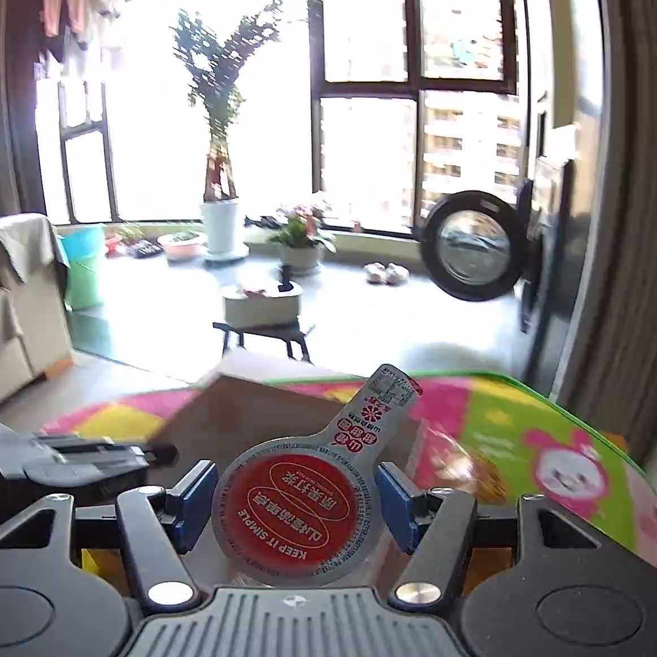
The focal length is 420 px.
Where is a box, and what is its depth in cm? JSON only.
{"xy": [243, 407], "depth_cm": 39.4}
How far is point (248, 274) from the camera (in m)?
2.500
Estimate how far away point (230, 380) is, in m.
0.392
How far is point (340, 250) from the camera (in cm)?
277.3
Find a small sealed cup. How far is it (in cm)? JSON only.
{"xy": [291, 517], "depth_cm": 12.0}
